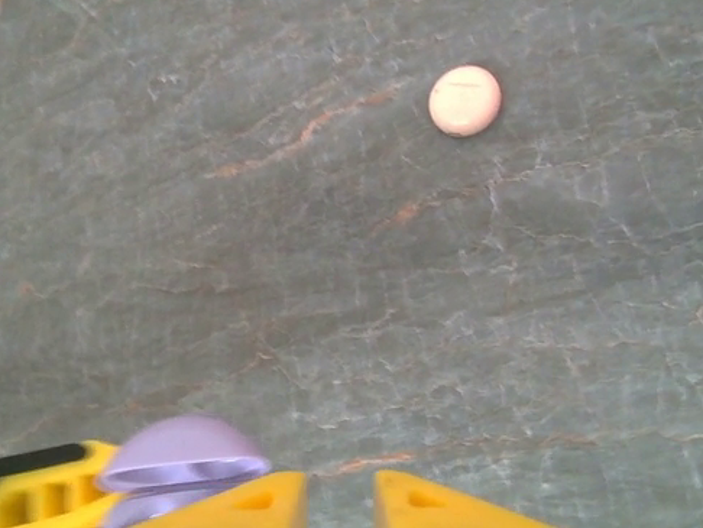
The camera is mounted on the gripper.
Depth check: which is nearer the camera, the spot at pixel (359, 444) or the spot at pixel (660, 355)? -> The spot at pixel (660, 355)
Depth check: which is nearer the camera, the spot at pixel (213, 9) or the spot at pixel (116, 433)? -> The spot at pixel (116, 433)
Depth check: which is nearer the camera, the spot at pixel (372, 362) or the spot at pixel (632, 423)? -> The spot at pixel (632, 423)
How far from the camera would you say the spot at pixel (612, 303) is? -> 34.4 centimeters
